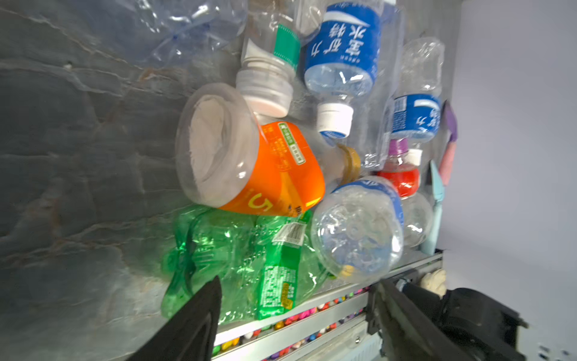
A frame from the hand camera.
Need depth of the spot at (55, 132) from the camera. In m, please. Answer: approximately 0.098m
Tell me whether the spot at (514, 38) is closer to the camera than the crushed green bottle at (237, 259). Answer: nope
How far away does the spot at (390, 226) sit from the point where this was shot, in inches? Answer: approximately 5.1in
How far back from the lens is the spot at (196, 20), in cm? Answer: approximately 9.2cm
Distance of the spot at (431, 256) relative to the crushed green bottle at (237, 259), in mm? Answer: approximately 582mm
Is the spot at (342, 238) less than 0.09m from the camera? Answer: nope
